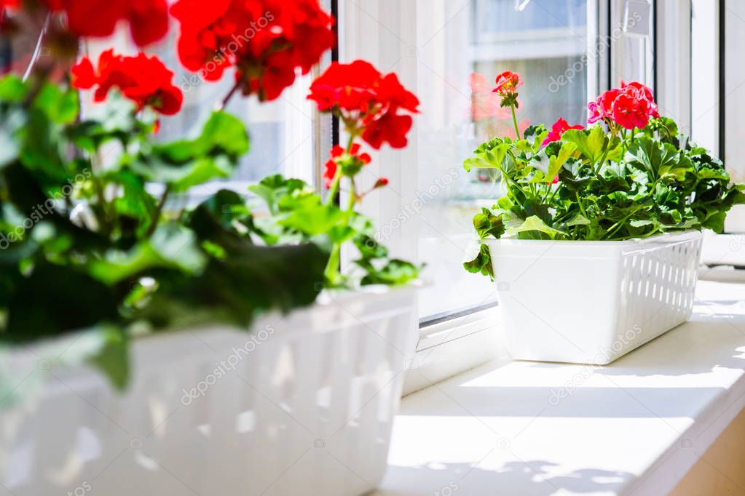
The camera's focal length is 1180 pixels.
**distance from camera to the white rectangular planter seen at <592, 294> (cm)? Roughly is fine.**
156 centimeters

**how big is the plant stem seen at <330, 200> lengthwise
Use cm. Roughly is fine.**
13 centimeters

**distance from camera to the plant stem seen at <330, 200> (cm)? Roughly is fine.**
98 centimeters

